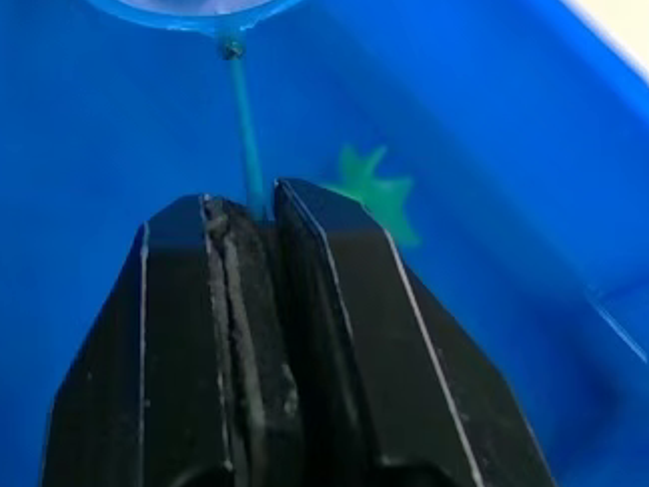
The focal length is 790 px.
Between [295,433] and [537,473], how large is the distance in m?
0.02

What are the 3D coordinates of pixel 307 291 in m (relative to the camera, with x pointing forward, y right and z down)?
(0.072, -0.002, 0.004)

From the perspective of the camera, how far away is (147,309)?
0.216 feet

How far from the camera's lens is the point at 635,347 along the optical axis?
239 mm

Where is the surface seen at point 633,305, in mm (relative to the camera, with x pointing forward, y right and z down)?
(233, 84, 16)

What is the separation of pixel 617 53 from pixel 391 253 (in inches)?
6.28

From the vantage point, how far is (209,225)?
0.254 feet

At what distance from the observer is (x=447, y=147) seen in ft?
0.79

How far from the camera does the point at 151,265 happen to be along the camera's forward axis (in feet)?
0.23

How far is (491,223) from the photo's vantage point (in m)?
0.25

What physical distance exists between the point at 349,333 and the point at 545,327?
0.632ft

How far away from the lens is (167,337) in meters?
0.06

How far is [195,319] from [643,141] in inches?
6.78

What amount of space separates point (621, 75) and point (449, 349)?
0.530ft

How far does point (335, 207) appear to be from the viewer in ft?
0.26

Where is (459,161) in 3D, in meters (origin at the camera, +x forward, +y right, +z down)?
(0.242, 0.040, -0.025)

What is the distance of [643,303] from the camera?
0.23 m

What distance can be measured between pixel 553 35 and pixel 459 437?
16.8 cm
